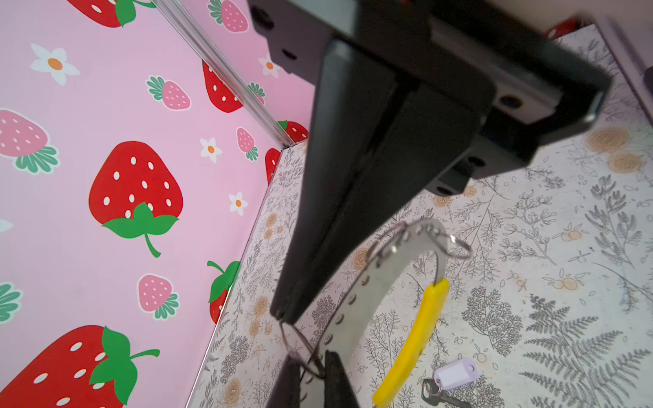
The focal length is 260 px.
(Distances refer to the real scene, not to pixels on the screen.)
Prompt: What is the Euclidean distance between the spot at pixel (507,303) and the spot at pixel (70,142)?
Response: 717 millimeters

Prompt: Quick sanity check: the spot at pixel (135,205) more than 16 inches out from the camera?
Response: yes

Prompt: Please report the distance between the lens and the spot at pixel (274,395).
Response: 72 millimeters

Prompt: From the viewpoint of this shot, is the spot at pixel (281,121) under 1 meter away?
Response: yes

